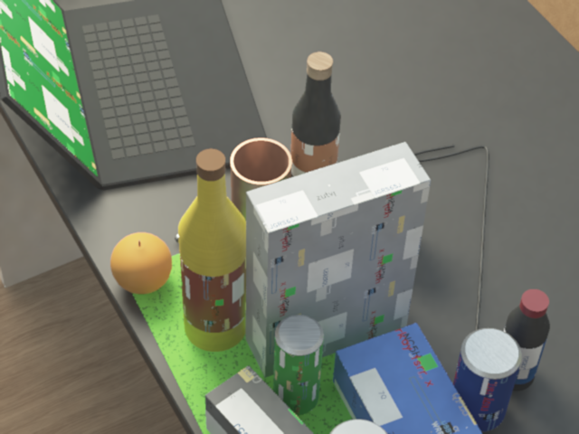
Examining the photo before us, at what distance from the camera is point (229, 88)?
1.848 m

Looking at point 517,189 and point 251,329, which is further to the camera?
point 517,189

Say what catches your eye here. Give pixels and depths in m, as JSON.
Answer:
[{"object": "bottle", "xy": [529, 334], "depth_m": 1.478}]

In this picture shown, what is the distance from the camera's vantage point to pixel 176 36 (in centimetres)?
191.1

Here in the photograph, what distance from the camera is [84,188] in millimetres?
1742

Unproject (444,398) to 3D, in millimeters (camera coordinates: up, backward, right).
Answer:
(-201, -1477, 172)

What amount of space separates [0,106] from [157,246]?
386 millimetres

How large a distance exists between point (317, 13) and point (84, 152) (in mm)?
447

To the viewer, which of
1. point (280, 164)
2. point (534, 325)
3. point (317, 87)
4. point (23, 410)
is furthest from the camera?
point (23, 410)

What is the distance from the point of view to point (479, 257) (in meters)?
1.688

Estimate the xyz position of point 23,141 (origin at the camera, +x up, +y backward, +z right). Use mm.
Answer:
(101, -1791, -357)

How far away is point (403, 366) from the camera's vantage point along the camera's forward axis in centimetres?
150.1

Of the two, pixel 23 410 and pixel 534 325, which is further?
pixel 23 410

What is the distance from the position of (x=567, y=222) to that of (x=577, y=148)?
13.4 cm

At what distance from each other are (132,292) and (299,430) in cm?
30.2

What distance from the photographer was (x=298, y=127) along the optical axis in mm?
1630

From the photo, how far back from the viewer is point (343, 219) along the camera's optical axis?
4.552 feet

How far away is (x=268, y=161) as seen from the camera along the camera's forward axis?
1.698 m
